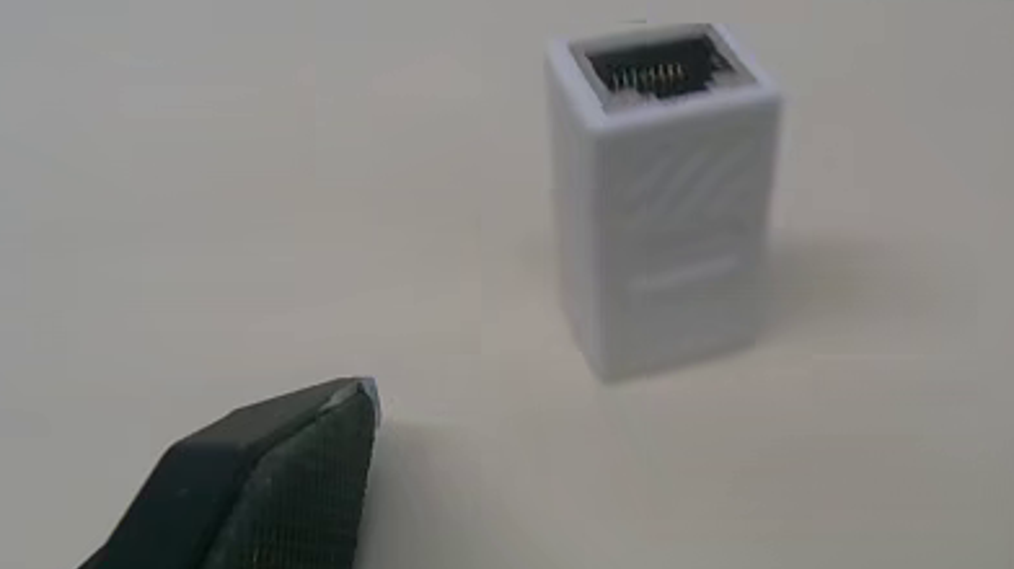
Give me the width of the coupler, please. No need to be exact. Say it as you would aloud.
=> Twenty-four millimetres
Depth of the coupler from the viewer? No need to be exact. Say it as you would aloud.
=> One hundred six millimetres
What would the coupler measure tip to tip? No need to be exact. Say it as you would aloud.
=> Forty millimetres
